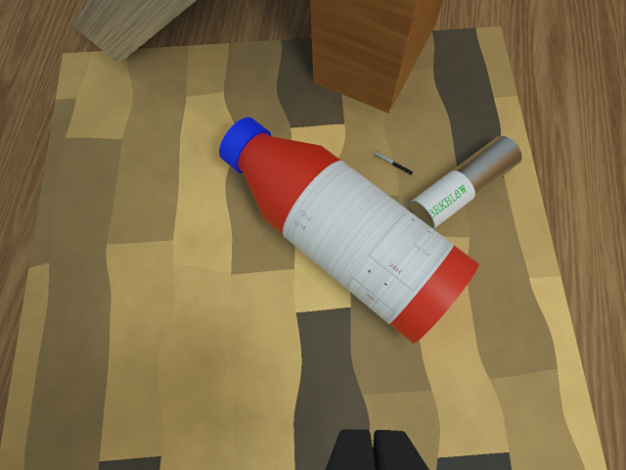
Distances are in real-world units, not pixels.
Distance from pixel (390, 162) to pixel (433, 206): 4.5 centimetres
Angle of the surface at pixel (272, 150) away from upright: 65°
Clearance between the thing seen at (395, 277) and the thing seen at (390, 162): 3.3 centimetres
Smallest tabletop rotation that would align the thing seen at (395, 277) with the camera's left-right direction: 41°
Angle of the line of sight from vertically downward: 18°
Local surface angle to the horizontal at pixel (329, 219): 24°
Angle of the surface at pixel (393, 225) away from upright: 74°
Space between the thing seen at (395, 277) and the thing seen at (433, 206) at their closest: 1.1 centimetres
